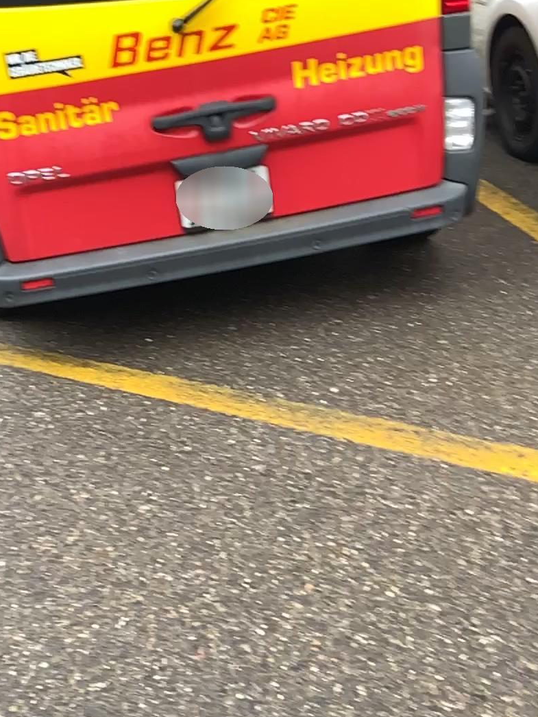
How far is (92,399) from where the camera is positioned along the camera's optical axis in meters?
3.45

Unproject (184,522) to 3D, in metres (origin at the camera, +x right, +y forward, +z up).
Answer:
(-0.21, 2.75, -0.42)

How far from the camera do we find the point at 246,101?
3.52 m

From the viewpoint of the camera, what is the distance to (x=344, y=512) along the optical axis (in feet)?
8.94

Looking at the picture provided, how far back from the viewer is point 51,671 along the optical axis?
90.2 inches

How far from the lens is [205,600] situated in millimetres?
2459

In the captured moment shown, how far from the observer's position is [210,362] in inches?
142

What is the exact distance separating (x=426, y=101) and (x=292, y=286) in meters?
0.86

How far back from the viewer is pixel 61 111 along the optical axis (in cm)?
341

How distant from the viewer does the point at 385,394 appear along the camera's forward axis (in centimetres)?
328

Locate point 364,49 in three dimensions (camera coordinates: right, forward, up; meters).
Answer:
(0.30, 3.56, 0.99)

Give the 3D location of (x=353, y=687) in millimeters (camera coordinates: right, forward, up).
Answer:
(169, 2164, -653)

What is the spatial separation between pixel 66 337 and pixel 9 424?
0.63 metres

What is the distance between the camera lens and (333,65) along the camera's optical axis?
3.55 metres
